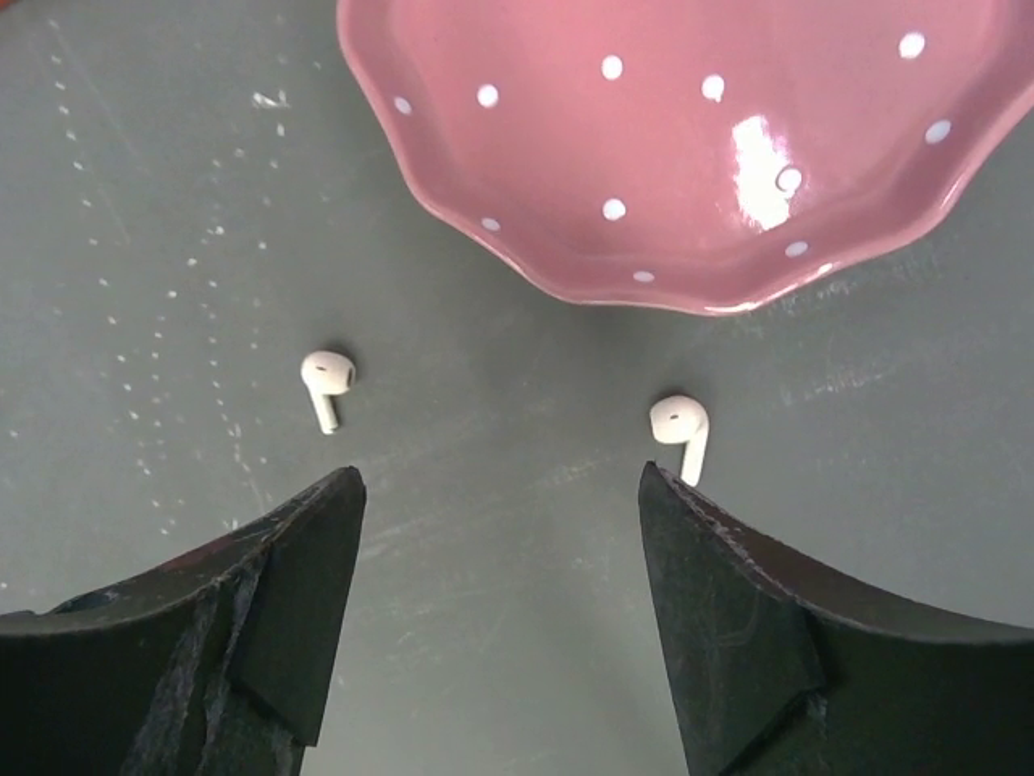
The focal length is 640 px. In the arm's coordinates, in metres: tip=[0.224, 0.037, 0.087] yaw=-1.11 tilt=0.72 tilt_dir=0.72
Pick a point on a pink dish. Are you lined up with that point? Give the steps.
Pink dish: at (676, 154)
Going straight down, the gripper lands at: (552, 413)
Gap right in the image ≈ 0.038 m
Gap up in the image ≈ 0.083 m
Image right, in the arm's axes = (cos(yaw), sin(yaw)) = (cos(-1.11), sin(-1.11)) = (0.445, -0.896)
Image up, in the arm's axes = (-sin(yaw), cos(yaw)) = (0.896, 0.445)
Move = gap right × image right + gap up × image up = 0.038 × (0.445, -0.896) + 0.083 × (0.896, 0.445) = (0.091, 0.003) m
New position = tip + move = (0.224, 0.037) + (0.091, 0.003) = (0.315, 0.040) m
Distance to move = √(0.091² + 0.003²) = 0.091 m
Lined up (within 0.02 m)? 0.091 ≥ 0.02, so no
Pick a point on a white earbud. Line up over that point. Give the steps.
White earbud: at (680, 421)
Going straight down, the gripper lands at: (552, 413)
Gap right in the image ≈ 0.042 m
Gap up in the image ≈ 0.002 m
Image right, in the arm's axes = (cos(yaw), sin(yaw)) = (cos(-1.11), sin(-1.11)) = (0.445, -0.896)
Image up, in the arm's axes = (-sin(yaw), cos(yaw)) = (0.896, 0.445)
Move = gap right × image right + gap up × image up = 0.042 × (0.445, -0.896) + 0.002 × (0.896, 0.445) = (0.020, -0.037) m
New position = tip + move = (0.224, 0.037) + (0.020, -0.037) = (0.244, 0.000) m
Distance to move = √(0.020² + (-0.037)²) = 0.042 m
Lined up before moving (within 0.02 m)? 0.042 ≥ 0.02, so no
